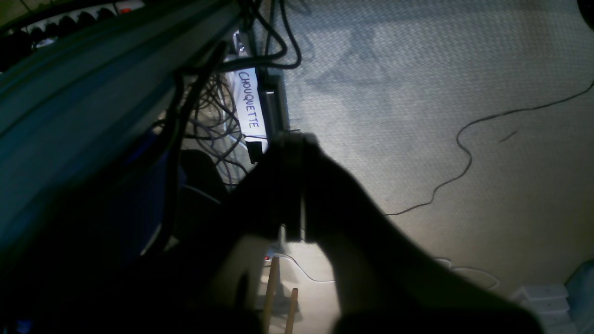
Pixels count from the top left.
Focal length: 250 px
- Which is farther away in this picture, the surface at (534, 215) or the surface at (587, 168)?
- the surface at (534, 215)
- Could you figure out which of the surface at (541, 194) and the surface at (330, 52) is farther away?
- the surface at (541, 194)
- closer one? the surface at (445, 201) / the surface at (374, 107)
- the surface at (374, 107)
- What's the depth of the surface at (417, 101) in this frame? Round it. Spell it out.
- sixty-one centimetres
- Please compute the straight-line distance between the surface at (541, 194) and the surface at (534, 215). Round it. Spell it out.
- ten centimetres
